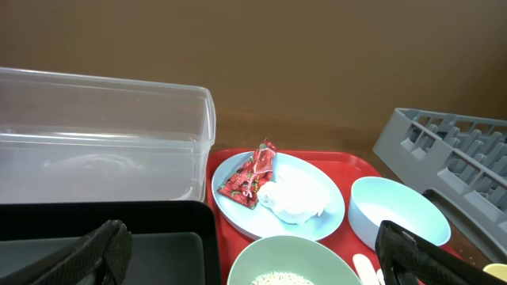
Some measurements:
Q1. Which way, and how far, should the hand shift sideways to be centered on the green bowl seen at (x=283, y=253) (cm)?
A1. 3.1 right

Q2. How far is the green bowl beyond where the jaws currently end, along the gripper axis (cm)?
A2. 10.9

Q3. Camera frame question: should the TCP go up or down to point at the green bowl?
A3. down

